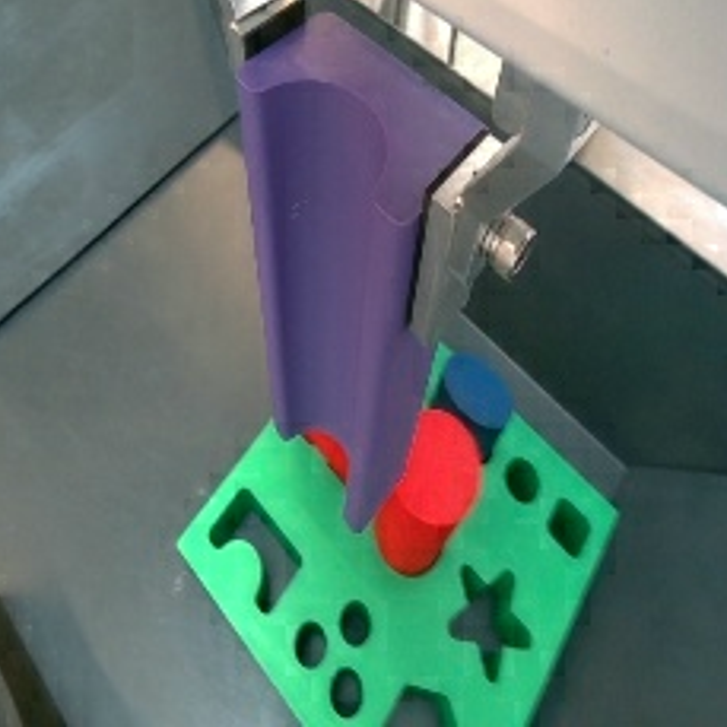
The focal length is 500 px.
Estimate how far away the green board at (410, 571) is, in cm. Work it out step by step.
True span ≈ 28.1 cm
Endpoints: (195, 571), (595, 571)
Span in the image = 595 − 195 = 400 px
Distance from the camera = focal length × true span / span in the image = 500 × 28.1 / 400 = 35.1 cm
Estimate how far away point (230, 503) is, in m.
0.36
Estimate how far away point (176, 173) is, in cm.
55.3
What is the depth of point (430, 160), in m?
0.11
